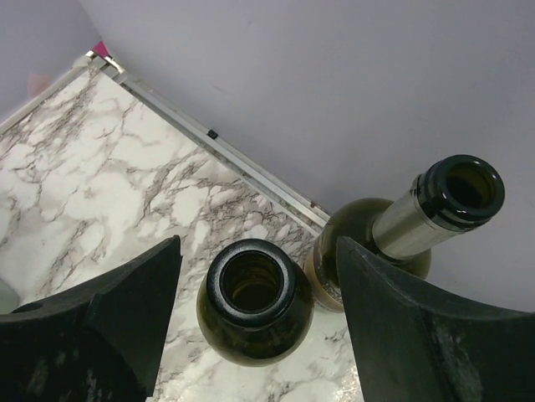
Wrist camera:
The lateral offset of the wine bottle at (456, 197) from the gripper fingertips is 7.9 centimeters to the right.
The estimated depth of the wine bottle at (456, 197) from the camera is 12.7 centimeters.
